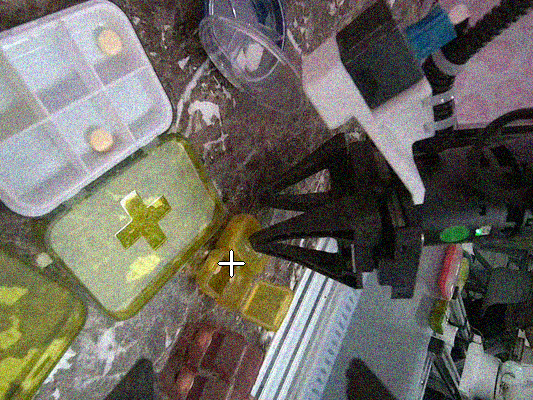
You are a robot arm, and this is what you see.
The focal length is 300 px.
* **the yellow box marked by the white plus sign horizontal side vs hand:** left
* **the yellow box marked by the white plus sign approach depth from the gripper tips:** 11.5 cm
